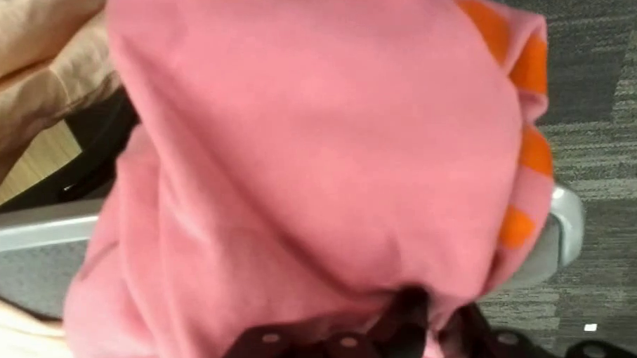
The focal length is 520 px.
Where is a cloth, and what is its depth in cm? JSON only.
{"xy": [335, 162], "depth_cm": 13.1}
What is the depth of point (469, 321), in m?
0.140
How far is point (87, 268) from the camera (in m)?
0.157
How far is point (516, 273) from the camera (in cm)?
16.3
